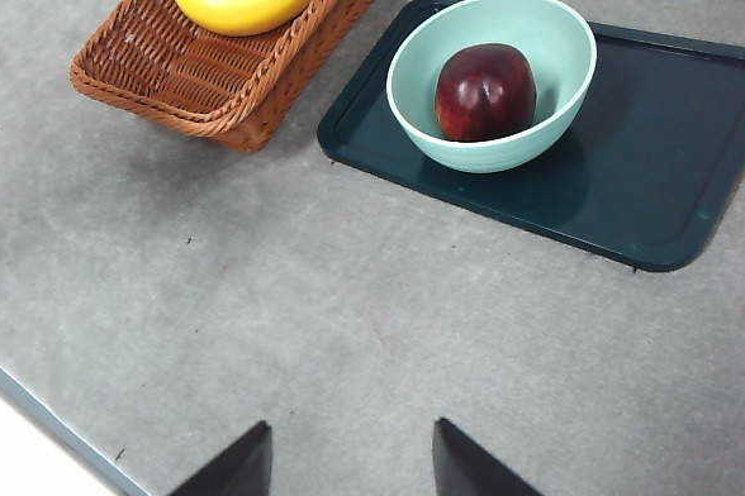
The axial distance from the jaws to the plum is 24.8 centimeters.
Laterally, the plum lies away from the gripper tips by 7.8 centimeters right.
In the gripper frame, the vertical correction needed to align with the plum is 6.6 centimeters up.
